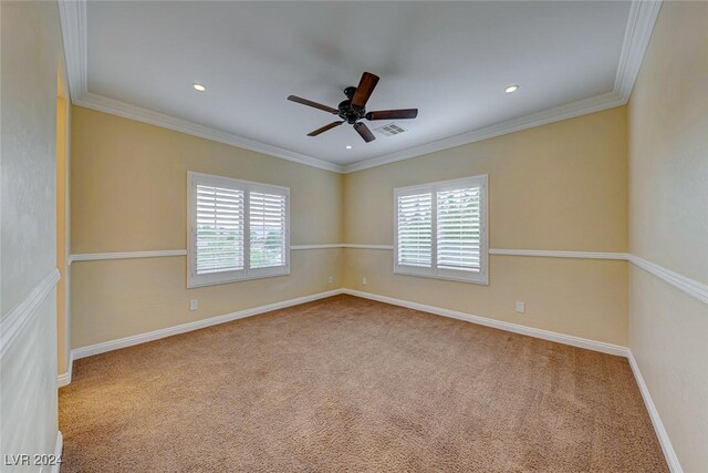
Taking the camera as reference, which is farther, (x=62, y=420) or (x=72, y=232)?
(x=72, y=232)

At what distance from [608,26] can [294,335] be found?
3972 mm

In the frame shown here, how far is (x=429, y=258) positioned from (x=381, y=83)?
2.67m

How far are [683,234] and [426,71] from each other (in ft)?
6.73

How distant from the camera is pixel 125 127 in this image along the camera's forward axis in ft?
10.2

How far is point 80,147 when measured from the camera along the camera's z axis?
111 inches

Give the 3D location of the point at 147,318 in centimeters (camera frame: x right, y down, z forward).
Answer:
(-242, 96, 326)

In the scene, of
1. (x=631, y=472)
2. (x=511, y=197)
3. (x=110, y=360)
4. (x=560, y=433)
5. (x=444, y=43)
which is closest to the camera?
(x=631, y=472)

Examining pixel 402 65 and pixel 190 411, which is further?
pixel 402 65

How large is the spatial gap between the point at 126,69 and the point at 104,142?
99 centimetres

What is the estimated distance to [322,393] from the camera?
2.21 meters

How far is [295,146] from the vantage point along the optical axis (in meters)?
4.46

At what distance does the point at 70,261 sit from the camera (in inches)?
102

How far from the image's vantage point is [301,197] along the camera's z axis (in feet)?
16.3

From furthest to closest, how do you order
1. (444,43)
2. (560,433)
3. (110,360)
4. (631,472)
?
(110,360) → (444,43) → (560,433) → (631,472)

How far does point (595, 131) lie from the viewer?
2967 mm

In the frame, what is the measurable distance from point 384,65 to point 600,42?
1.61 metres

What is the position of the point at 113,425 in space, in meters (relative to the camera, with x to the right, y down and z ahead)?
(-1.60, 1.26, 1.84)

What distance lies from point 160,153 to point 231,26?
2117 mm

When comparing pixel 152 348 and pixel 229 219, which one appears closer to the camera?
pixel 152 348

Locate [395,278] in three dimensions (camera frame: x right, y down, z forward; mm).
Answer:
(726, 736, 4852)

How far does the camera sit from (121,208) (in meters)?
3.07

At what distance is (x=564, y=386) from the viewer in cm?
230
